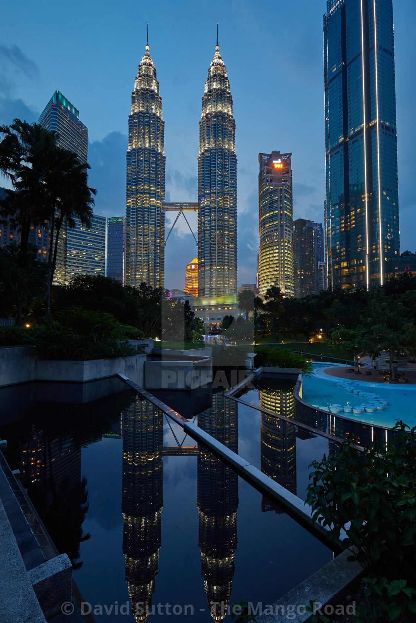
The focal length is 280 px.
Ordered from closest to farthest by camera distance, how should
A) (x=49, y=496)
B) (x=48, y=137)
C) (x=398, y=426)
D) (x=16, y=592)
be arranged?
(x=16, y=592), (x=398, y=426), (x=49, y=496), (x=48, y=137)

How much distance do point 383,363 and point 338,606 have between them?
23.6 meters

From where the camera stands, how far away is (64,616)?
2.41 meters

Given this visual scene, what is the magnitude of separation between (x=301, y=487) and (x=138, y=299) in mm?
34265

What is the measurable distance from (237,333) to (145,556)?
32.4m

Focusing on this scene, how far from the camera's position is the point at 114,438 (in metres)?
6.94

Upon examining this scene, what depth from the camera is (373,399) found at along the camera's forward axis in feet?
44.6

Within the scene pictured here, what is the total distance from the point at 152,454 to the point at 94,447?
1437 millimetres

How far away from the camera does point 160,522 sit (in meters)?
4.07

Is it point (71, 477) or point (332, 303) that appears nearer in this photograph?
point (71, 477)

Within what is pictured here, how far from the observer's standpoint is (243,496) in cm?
456

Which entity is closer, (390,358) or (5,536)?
(5,536)

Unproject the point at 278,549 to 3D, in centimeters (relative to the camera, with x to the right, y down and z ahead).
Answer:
(88, 296, 345)

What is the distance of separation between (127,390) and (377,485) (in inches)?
446

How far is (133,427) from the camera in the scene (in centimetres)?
754

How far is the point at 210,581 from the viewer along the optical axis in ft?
10.1

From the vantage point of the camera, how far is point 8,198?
18.0m

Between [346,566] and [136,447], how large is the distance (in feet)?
16.2

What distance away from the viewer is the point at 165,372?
14.2 m

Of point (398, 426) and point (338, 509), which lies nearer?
point (398, 426)

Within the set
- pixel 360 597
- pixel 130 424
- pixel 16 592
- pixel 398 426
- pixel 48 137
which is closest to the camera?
pixel 16 592

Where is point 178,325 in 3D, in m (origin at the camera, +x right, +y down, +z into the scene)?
(-3.44, 1.64, 31.91)

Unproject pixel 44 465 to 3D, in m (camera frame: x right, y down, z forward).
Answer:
(-3.23, 3.05, 5.49)
